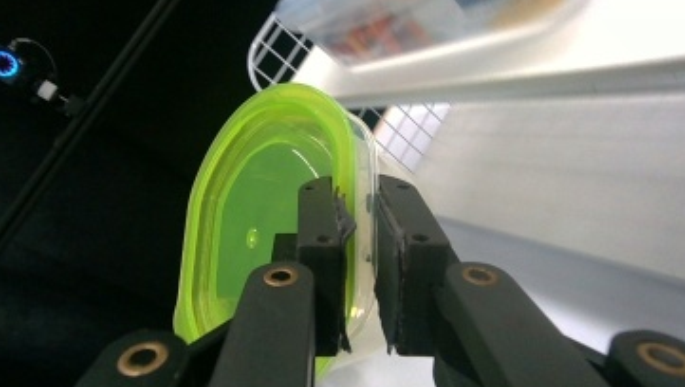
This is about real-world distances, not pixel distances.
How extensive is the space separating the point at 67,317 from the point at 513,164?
1.153 meters

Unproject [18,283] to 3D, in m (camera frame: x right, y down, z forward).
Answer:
(-0.806, 0.225, 0.974)

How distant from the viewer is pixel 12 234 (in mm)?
928

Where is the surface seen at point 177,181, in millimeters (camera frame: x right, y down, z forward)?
(-481, -36, 1174)

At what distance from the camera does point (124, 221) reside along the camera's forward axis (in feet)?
3.615

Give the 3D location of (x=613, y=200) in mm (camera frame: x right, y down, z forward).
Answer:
(200, 5, 315)

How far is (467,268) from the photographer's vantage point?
0.240ft

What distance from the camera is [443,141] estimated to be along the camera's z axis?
0.495 m

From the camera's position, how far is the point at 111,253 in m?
1.091

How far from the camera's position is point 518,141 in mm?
411

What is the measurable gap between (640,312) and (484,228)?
13.3cm

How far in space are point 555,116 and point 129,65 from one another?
100.8 centimetres

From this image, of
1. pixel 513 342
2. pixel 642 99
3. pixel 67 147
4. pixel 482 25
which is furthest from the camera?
pixel 67 147

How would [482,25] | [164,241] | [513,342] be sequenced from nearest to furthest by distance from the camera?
1. [513,342]
2. [482,25]
3. [164,241]

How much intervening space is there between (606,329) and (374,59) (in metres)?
0.238

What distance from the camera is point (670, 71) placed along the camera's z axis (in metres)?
0.132

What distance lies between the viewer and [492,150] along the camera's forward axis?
43.1 centimetres

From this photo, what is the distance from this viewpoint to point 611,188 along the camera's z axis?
1.050 ft

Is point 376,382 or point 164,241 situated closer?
point 376,382

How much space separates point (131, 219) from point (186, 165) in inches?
8.33

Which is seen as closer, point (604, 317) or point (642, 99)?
point (604, 317)

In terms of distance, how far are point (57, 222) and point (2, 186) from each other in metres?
0.147

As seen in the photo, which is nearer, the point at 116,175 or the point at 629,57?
the point at 629,57
